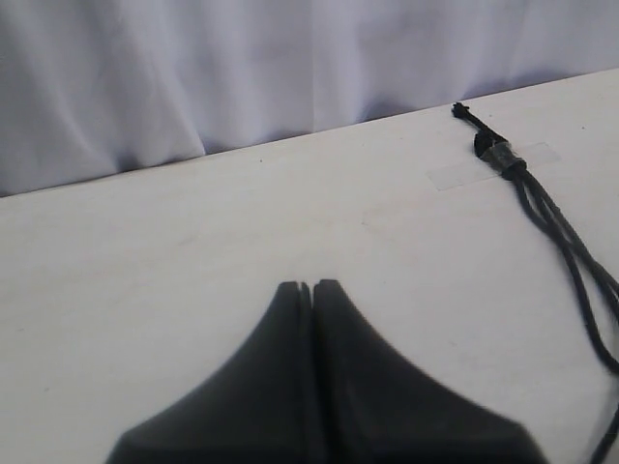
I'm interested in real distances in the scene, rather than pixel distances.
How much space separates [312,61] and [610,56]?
0.39 m

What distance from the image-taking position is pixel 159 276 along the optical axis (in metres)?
0.45

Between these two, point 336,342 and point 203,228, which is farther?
point 203,228

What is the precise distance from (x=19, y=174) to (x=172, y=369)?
292mm

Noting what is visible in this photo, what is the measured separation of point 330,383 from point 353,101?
514mm

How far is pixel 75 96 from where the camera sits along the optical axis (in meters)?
0.46

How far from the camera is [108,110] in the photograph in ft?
1.57

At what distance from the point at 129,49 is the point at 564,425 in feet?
1.51

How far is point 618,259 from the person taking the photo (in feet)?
1.39

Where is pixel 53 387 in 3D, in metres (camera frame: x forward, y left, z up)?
(0.381, 0.201, -0.140)

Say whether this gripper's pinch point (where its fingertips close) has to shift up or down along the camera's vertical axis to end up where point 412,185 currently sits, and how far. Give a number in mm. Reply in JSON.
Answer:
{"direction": "up", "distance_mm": 59}

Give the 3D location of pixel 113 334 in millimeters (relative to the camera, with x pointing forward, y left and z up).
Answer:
(409, 165, -106)

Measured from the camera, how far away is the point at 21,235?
495 mm

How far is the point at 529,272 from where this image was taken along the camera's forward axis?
1.382 ft

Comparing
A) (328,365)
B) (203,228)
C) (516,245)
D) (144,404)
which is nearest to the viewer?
(328,365)

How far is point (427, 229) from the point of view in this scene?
18.18 inches

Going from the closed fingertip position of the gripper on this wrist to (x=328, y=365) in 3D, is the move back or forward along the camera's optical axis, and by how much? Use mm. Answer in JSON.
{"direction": "back", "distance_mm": 40}

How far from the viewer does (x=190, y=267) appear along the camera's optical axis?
1.483 ft

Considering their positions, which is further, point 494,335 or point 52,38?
point 52,38

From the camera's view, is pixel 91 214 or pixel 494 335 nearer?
pixel 494 335

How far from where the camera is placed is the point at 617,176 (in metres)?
0.49

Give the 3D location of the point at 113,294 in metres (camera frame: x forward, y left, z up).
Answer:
(0.438, 0.177, -0.077)

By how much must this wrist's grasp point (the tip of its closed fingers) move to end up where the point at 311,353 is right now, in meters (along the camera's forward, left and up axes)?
(-0.017, 0.001, 0.001)

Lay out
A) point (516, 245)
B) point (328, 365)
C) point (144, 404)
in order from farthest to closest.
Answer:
point (516, 245) > point (144, 404) > point (328, 365)

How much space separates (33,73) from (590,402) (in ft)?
1.72

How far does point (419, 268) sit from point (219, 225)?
20.2 centimetres

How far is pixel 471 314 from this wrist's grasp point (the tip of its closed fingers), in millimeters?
313
